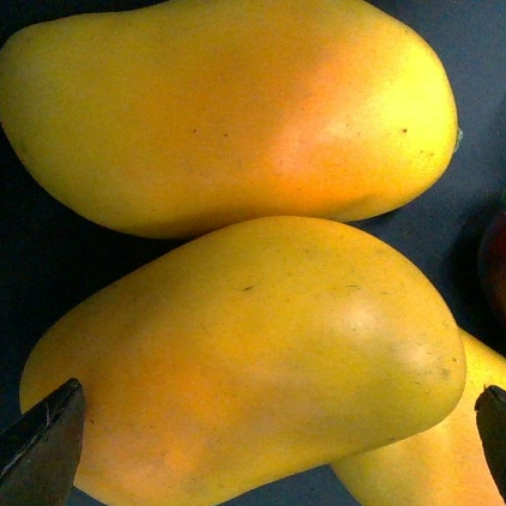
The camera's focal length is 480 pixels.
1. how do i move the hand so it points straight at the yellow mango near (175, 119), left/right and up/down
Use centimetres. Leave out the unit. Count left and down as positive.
(+2.2, -5.1)
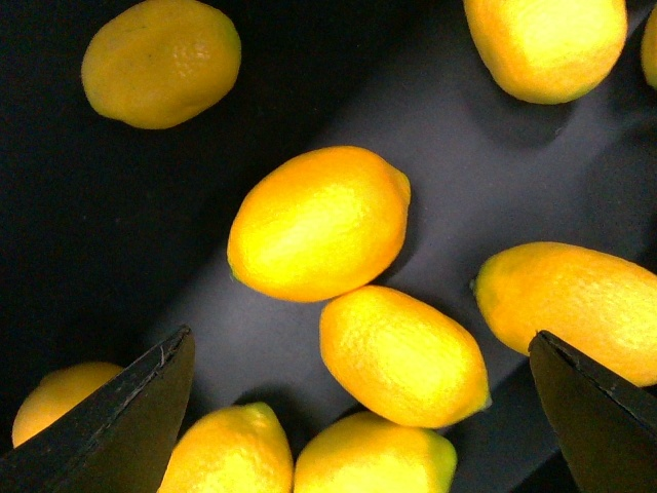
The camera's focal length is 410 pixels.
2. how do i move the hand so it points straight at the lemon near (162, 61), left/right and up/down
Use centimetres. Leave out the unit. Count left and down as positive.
(+8.5, -5.2)
